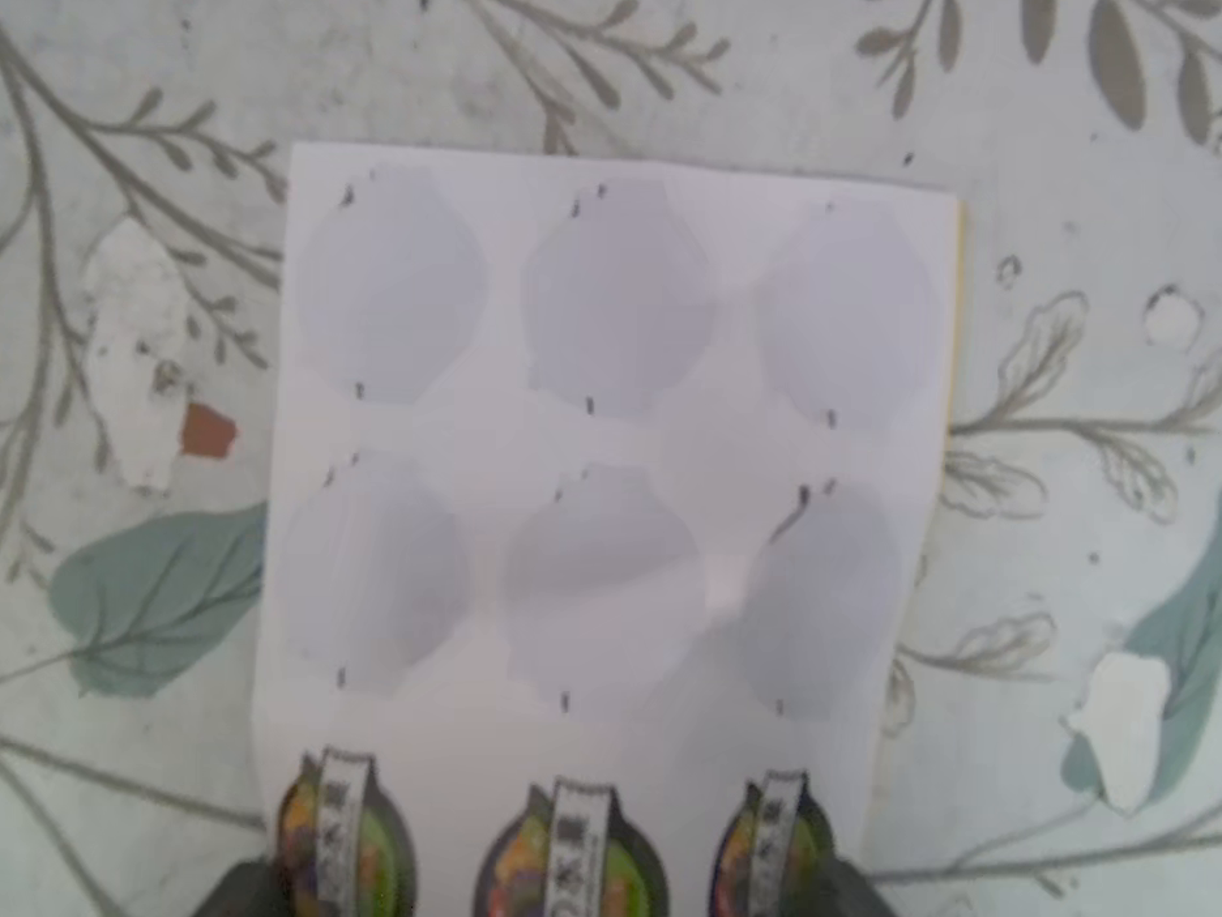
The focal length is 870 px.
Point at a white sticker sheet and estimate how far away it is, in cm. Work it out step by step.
Pixel: (610, 450)
Opposite edges: (255, 663), (877, 710)
Apparent span = sqrt((877 - 255)^2 + (710 - 663)^2) = 624 px
Real span ≈ 6.8 cm
Distance = focal length * real span / apparent span = 870 * 6.8 / 624 = 9.5 cm
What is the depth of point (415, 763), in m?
0.09
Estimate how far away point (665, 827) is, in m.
0.08
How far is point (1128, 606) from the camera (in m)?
0.10
